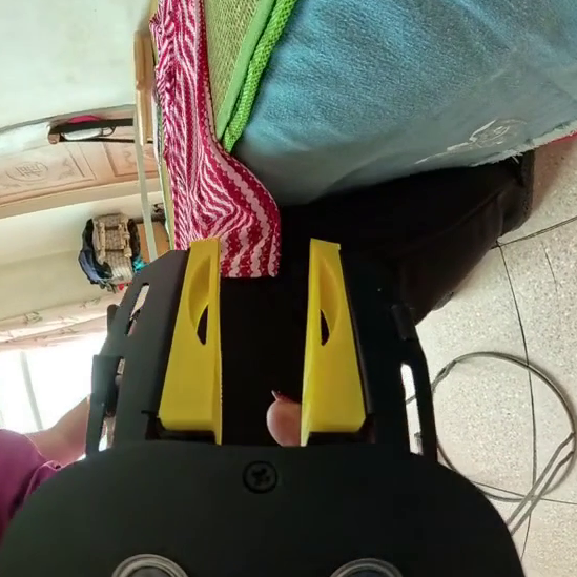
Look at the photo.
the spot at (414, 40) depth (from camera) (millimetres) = 80
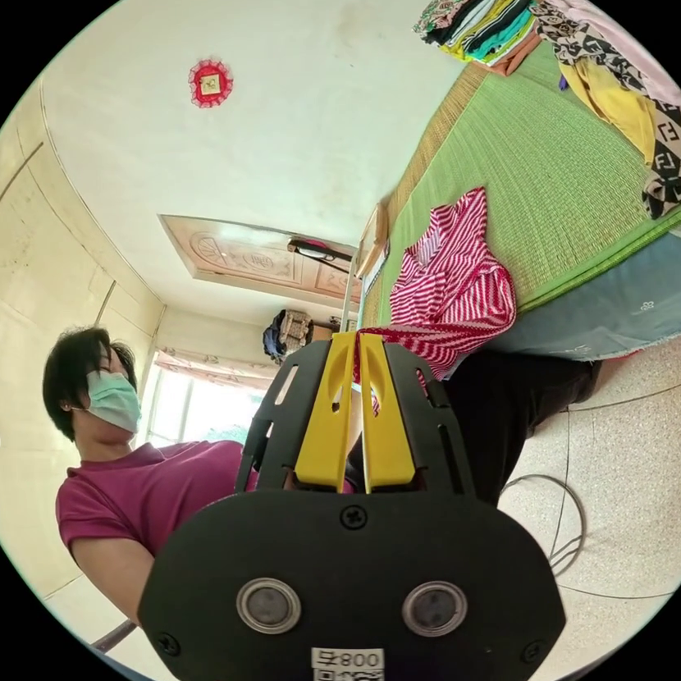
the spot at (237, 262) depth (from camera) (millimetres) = 2201
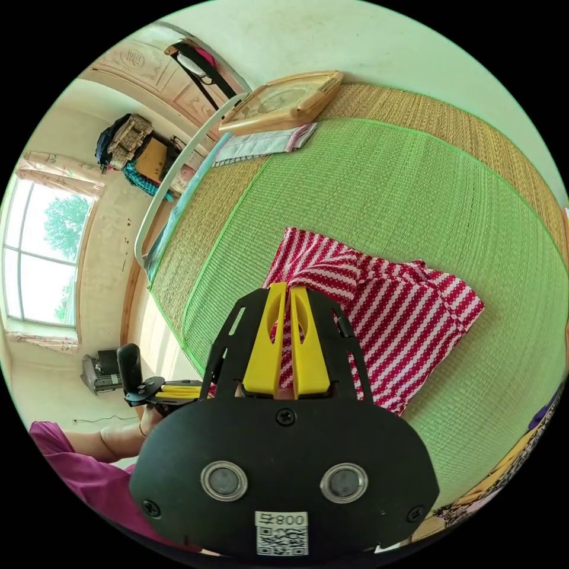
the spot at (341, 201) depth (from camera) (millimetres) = 254
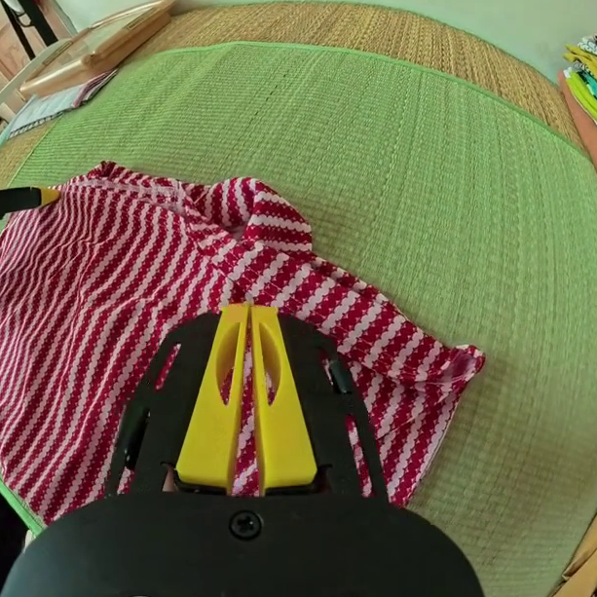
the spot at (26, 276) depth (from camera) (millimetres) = 225
